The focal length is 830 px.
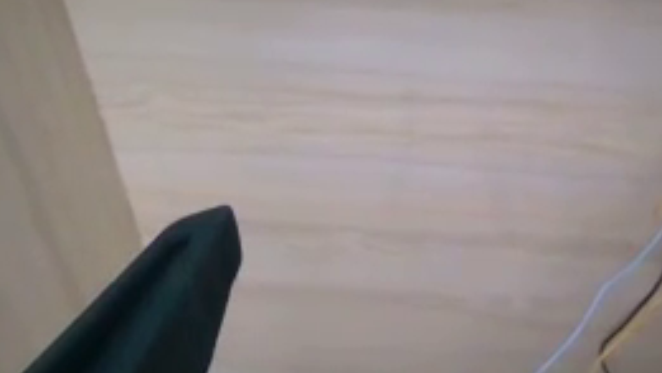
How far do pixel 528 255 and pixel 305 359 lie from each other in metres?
0.37

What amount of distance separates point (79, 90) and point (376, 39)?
301 millimetres

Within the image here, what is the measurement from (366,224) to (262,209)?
121 mm

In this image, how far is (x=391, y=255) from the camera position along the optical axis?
1.05 metres

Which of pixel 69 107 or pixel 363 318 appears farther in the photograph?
pixel 363 318

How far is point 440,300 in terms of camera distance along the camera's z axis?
109.3 centimetres

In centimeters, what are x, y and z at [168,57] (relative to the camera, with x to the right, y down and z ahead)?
(-15.4, -12.5, 92.1)

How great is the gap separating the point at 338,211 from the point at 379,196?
2.17 inches

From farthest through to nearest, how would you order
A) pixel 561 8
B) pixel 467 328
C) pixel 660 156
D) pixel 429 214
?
1. pixel 467 328
2. pixel 429 214
3. pixel 660 156
4. pixel 561 8

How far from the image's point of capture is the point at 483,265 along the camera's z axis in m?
1.04

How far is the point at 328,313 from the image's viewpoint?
1140mm

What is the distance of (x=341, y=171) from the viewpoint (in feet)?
3.22

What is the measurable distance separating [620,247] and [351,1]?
0.43 metres

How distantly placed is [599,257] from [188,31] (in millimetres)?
524

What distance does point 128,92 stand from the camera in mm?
959

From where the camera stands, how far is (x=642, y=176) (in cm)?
91.4

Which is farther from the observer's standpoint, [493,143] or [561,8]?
[493,143]

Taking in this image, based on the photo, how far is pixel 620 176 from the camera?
3.016 ft

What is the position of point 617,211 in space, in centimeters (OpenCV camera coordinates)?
(33.1, 2.9, 95.3)

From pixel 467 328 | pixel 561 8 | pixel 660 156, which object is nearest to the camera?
pixel 561 8

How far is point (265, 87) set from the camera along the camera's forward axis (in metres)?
0.93

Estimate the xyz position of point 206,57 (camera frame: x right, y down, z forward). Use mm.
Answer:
(-117, -126, 913)
